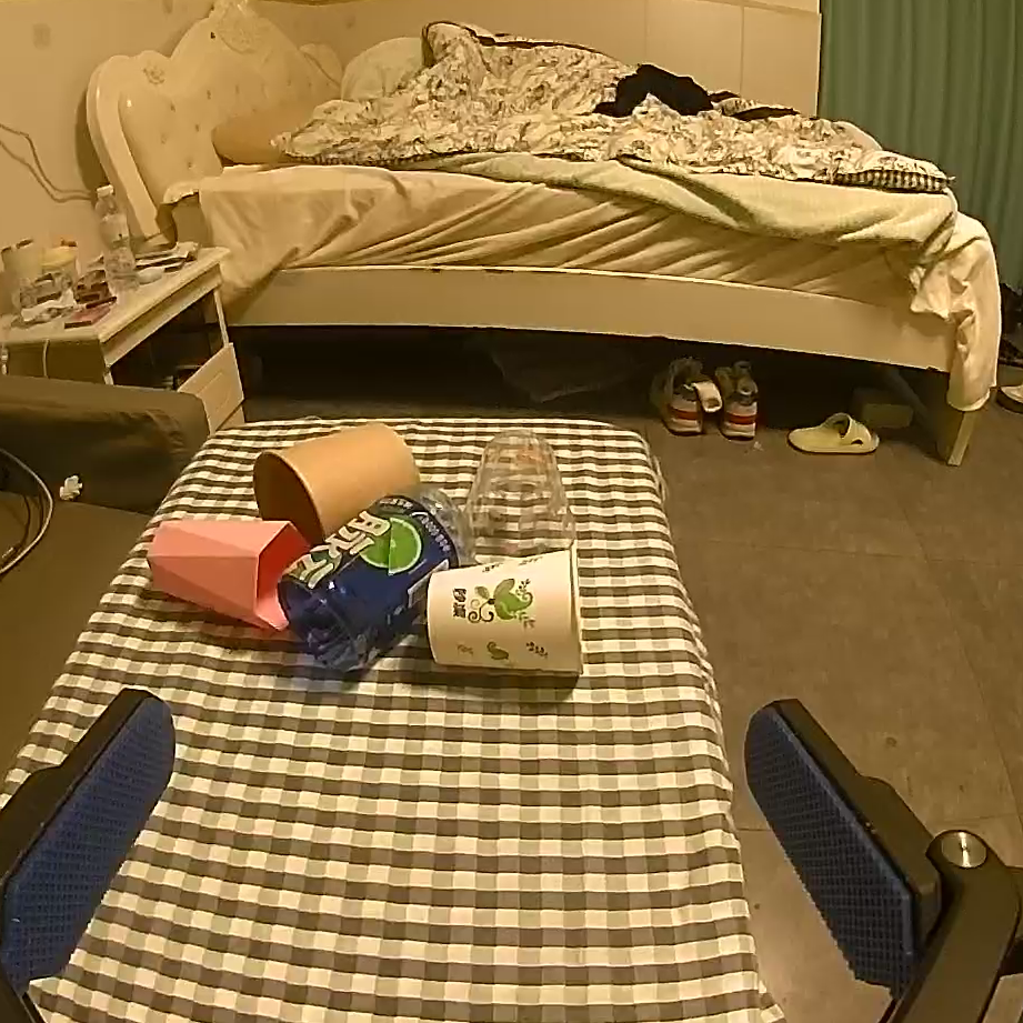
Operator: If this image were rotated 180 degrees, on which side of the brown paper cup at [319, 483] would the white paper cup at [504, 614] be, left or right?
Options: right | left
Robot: left
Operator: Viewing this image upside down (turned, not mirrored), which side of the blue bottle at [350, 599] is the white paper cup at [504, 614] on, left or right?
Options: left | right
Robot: left
